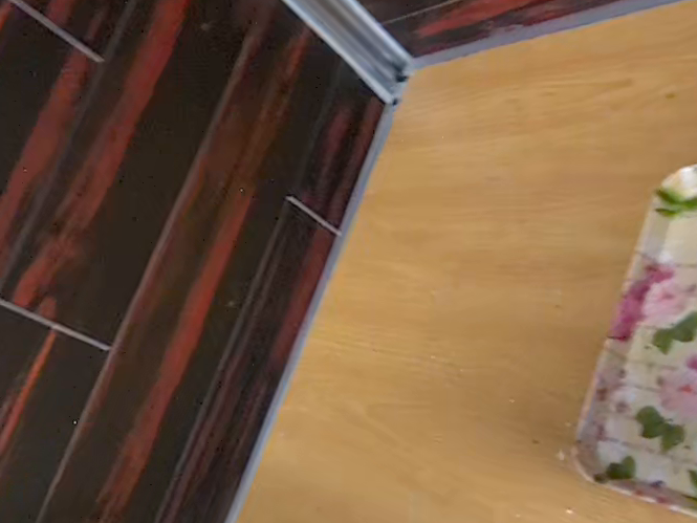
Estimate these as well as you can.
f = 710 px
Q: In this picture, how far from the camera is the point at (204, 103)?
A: ~77.8 cm
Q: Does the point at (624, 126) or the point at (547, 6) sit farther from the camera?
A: the point at (547, 6)
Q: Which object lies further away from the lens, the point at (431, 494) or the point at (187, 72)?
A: the point at (187, 72)
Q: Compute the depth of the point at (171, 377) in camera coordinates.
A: ~75.8 cm
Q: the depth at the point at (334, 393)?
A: ~67.8 cm
